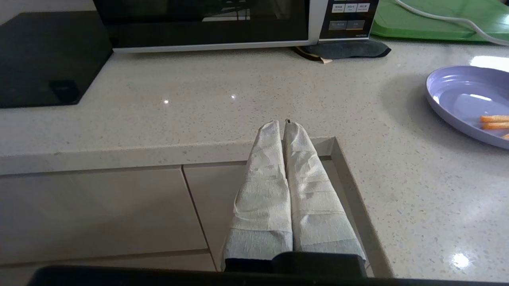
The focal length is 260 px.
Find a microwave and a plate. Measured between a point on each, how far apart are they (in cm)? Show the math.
Microwave: at (151, 25), depth ≈ 44.5 cm
Plate: at (467, 88), depth ≈ 43.5 cm
Offset across the image ≈ 55.8 cm
Depth offset = 44.5 − 43.5 = 1.0 cm
Straight-line distance = √(offset across the image² + depth offset²) = √(55.8² + 1.0²) = 55.8 cm
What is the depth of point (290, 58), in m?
0.510
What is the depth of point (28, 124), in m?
0.380
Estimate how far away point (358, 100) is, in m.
0.410
